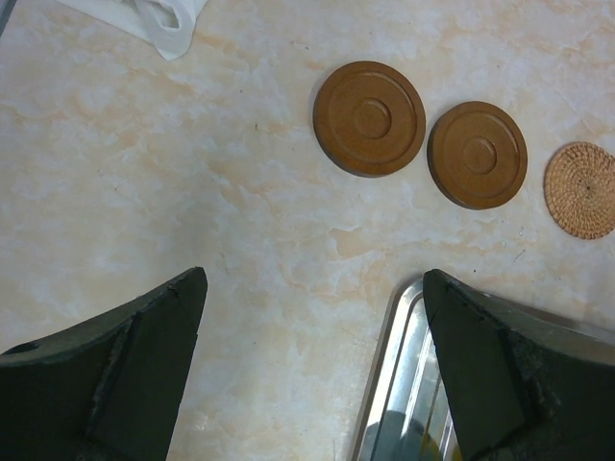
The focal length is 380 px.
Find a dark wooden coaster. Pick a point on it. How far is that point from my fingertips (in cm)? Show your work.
Where the fingertips would meet: pixel (314, 279), depth ~ 14.9 cm
Dark wooden coaster: pixel (368, 108), depth ~ 35.3 cm
Forward = object depth - fingertip depth = 35.3 - 14.9 = 20.4 cm
Right of the fingertips ~ 5.2 cm
Down from the fingertips ~ -13.5 cm
Distance = sqrt(forward**2 + right**2 + down**2) = sqrt(20.4**2 + 5.2**2 + (-13.5)**2) = 25.0 cm
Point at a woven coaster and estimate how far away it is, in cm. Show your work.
Location: (579, 177)
Opposite edges: (579, 142), (579, 236)
Size in the image = 236 - 142 = 94 px
Real size ~ 10.4 cm
Depth = focal length * real size / size in the image = 380 * 10.4 / 94 = 42.0 cm
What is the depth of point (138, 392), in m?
0.095
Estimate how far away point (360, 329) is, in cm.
34.5
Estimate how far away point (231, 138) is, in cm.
33.0
